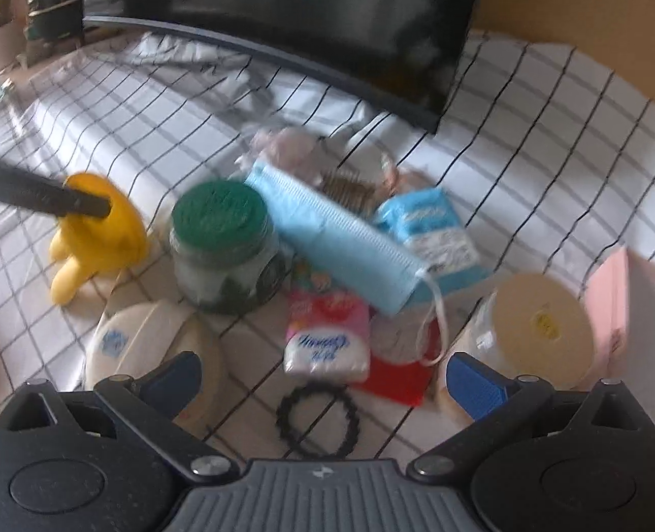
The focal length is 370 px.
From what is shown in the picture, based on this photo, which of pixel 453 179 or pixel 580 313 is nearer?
pixel 580 313

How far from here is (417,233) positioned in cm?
29.7

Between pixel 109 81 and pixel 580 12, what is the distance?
1.799ft

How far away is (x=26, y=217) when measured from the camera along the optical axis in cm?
33.3

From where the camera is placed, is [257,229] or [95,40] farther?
[95,40]

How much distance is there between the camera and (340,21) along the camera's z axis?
274mm

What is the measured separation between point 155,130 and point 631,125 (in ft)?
1.55

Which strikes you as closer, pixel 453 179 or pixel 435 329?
pixel 435 329

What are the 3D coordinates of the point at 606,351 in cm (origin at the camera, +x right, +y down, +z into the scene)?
(22.4, 6.9, 24.1)

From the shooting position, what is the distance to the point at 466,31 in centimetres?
22.5

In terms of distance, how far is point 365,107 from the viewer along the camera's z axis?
37.5cm

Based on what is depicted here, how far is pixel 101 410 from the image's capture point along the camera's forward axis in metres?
0.07

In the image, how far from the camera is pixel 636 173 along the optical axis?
269mm

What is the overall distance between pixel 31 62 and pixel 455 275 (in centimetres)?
92.1

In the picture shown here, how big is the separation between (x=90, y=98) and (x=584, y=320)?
555 millimetres

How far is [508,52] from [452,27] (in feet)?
0.39

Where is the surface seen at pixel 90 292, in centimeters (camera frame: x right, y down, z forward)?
(-21.2, 2.4, 29.3)

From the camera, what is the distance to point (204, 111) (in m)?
0.36

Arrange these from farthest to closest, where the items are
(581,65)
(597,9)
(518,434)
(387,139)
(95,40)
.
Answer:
(95,40)
(387,139)
(581,65)
(597,9)
(518,434)

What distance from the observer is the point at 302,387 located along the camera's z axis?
255 mm

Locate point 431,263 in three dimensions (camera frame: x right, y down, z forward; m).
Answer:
(0.079, -0.002, 0.284)

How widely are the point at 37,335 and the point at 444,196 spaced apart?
15.39 inches

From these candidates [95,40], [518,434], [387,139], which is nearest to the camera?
[518,434]
